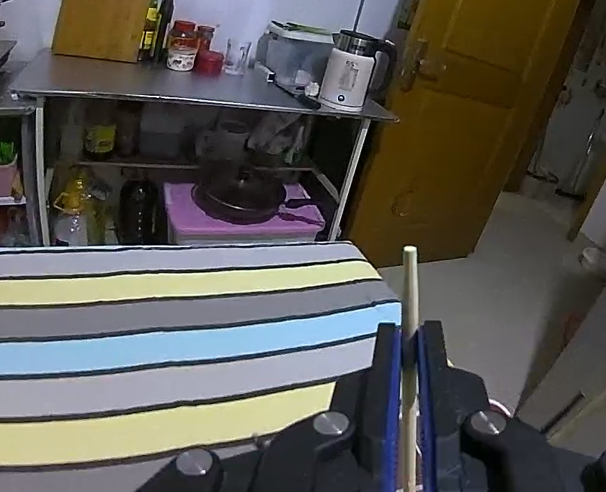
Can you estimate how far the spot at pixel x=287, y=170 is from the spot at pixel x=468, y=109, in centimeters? Roughly 74.2 cm.
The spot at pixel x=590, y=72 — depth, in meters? Roughly 2.914 m.
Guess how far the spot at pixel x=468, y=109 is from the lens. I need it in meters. Roughly 1.587 m.
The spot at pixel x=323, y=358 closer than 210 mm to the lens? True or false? False.
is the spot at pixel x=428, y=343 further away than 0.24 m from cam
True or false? False.
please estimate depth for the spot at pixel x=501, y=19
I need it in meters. Roughly 1.373 m.
